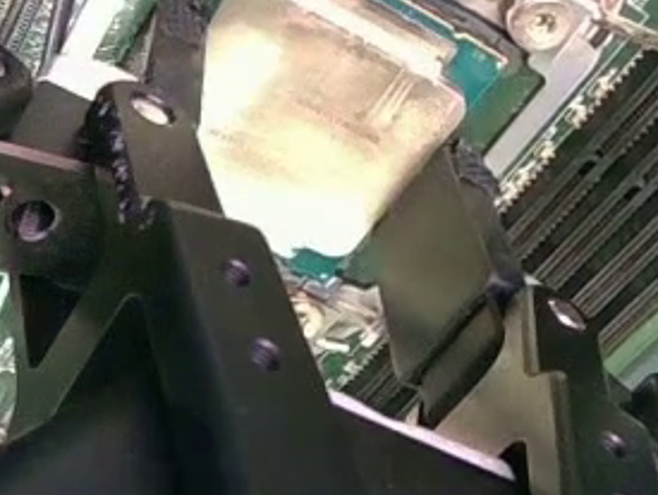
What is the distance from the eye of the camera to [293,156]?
149 millimetres

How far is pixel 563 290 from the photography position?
7.26 inches

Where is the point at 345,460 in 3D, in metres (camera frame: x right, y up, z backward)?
(0.001, -0.016, -0.074)

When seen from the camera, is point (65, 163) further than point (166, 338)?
Yes

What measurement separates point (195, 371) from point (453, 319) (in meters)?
0.063

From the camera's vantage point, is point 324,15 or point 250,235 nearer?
point 250,235

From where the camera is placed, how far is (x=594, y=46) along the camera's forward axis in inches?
5.90

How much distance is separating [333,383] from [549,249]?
0.051 metres

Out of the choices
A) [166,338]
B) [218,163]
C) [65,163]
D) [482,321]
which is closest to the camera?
[166,338]

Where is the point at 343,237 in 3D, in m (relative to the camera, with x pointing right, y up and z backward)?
(0.002, 0.002, -0.158)

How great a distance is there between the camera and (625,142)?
164 millimetres

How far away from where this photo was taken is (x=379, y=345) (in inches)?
7.51

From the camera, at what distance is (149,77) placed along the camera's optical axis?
0.121 meters

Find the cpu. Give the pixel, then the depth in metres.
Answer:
(324,99), 0.144 metres

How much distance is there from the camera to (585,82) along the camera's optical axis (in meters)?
0.157

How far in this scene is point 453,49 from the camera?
146 mm

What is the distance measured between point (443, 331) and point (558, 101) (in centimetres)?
4.8

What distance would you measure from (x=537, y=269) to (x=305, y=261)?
0.148 ft
